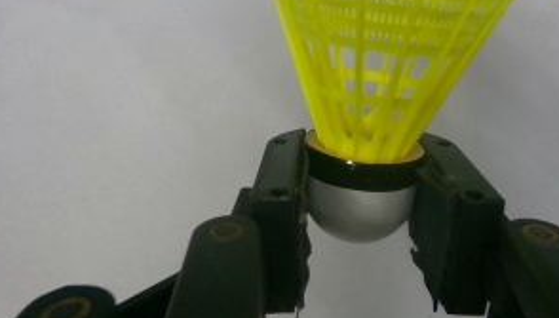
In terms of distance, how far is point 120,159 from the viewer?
189 millimetres

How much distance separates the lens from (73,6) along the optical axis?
19.1 cm

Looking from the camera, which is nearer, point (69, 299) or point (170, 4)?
point (69, 299)

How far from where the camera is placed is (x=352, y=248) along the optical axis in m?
0.18

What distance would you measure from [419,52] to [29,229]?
19.3 cm

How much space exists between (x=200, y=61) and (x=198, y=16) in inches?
0.80

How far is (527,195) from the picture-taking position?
0.548 feet

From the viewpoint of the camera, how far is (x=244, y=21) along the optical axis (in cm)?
18.2

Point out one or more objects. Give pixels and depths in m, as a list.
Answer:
- yellow shuttlecock (396,21): 0.059 m

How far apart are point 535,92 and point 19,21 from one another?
0.23 metres

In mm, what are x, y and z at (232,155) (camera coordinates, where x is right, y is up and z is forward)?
(-20, 2, 183)

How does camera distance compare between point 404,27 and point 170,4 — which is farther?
point 170,4

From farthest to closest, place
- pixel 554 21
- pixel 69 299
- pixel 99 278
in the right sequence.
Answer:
pixel 99 278 > pixel 554 21 > pixel 69 299

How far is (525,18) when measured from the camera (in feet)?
0.55

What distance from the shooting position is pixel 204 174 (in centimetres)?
18.4

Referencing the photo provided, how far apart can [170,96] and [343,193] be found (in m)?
0.13

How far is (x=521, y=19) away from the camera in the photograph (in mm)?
167

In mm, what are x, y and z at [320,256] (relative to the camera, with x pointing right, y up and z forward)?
(18, -42, 179)
